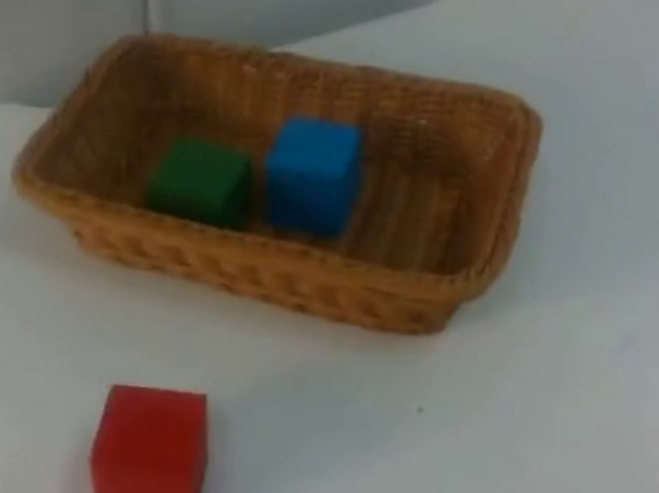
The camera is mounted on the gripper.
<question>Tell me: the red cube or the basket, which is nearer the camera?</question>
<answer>I'd say the red cube.</answer>
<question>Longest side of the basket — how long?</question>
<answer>I'd put the basket at 29.6 cm.</answer>
